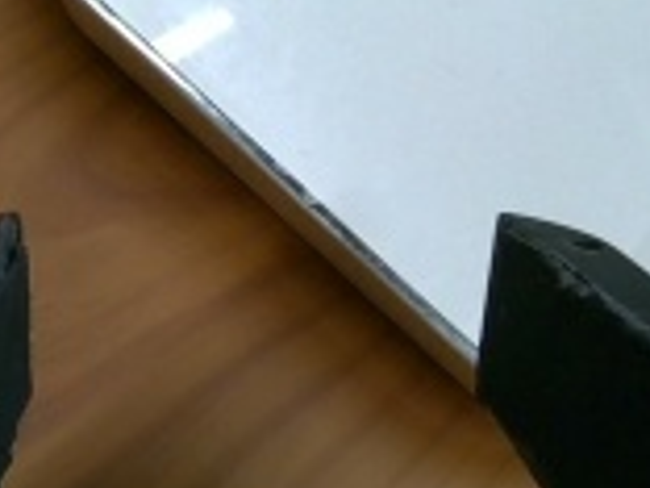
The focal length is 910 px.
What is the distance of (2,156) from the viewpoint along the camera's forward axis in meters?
0.15

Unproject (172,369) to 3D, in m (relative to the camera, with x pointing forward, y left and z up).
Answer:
(0.147, 0.025, -0.021)

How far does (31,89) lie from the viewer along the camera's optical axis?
160 millimetres

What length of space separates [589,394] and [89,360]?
0.273 ft

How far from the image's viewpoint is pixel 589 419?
3.40 inches

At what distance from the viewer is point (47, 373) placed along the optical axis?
139 millimetres

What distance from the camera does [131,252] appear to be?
6.03 inches

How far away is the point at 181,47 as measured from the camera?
0.17m

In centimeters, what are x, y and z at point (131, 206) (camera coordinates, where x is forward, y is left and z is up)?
(15.7, 3.5, 0.7)

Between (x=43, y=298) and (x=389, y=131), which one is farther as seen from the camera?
(x=389, y=131)

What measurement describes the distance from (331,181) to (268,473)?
57 mm

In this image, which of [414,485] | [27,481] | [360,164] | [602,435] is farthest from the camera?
[360,164]

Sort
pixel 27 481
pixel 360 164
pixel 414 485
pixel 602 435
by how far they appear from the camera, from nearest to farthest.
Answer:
pixel 602 435 < pixel 27 481 < pixel 414 485 < pixel 360 164

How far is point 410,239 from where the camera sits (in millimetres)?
175

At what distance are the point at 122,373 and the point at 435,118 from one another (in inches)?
3.37

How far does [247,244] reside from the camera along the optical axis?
0.533 feet

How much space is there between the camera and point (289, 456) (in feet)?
0.49

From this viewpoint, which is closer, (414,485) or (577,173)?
(414,485)

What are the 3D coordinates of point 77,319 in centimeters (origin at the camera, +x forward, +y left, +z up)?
(14.4, 4.1, -1.2)

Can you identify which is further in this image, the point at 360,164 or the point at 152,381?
the point at 360,164

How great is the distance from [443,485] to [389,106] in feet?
0.25

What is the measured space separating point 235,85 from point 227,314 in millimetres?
48
